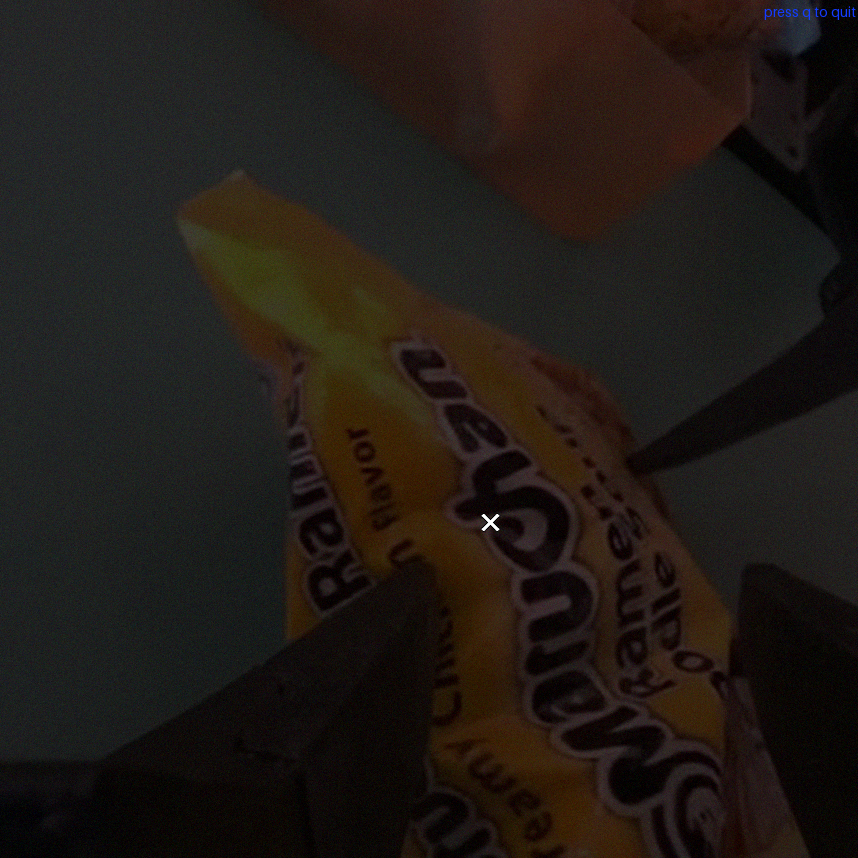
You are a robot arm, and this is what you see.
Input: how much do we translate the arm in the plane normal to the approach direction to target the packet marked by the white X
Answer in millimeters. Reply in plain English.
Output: To line the gripper up with the packet marked by the white X, it should move 14 mm to the left and 12 mm up.
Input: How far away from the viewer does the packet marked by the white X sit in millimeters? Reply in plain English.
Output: The packet marked by the white X lies at roughly 103 mm from the camera.
